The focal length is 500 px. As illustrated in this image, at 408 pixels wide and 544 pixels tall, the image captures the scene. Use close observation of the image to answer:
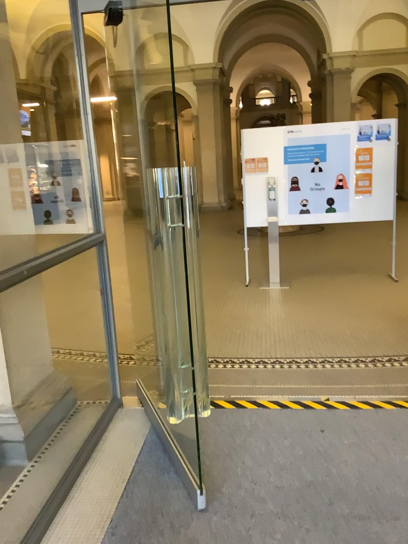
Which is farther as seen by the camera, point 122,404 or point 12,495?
point 122,404

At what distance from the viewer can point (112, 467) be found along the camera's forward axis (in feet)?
8.53

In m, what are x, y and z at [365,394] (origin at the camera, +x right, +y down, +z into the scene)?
(1.05, 0.80, 3.23)

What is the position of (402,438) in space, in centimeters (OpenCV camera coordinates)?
(109, 92, 271)

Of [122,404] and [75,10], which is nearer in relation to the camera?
[75,10]

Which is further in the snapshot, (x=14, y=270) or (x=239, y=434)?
(x=239, y=434)

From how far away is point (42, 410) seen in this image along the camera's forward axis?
9.62ft

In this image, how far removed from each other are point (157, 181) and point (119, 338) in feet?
5.13

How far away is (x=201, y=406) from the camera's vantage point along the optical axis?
8.18ft

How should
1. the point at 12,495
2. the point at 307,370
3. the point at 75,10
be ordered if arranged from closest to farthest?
1. the point at 12,495
2. the point at 75,10
3. the point at 307,370

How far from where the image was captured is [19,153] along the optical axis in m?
2.82

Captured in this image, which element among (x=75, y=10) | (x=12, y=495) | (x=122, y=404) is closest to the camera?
(x=12, y=495)

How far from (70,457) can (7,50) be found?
224cm

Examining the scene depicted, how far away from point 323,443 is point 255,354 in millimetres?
1334

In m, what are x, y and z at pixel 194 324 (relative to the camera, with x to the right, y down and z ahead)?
(-0.04, 0.23, 2.19)

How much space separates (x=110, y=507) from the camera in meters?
2.30

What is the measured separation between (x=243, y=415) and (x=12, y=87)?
7.64 feet

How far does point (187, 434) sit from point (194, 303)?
0.90m

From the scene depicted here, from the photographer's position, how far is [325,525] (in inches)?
82.8

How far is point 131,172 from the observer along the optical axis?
321cm

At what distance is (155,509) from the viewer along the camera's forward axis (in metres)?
2.26

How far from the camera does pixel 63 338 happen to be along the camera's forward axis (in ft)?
14.9

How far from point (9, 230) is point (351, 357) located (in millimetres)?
2621
